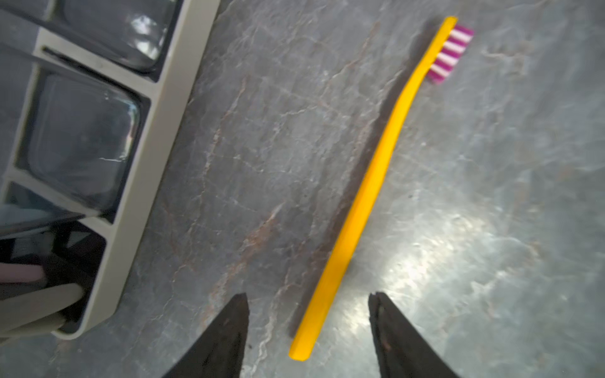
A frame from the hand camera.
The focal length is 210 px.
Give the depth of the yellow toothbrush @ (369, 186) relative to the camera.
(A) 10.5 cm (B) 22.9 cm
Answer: (A) 10.5 cm
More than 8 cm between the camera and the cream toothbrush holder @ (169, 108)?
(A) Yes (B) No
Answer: (A) Yes
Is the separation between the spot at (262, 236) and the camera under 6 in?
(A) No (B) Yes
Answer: (B) Yes
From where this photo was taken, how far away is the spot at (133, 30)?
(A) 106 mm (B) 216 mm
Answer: (A) 106 mm
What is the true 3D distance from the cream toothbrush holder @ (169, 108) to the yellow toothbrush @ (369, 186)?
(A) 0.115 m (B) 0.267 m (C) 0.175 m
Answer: (A) 0.115 m
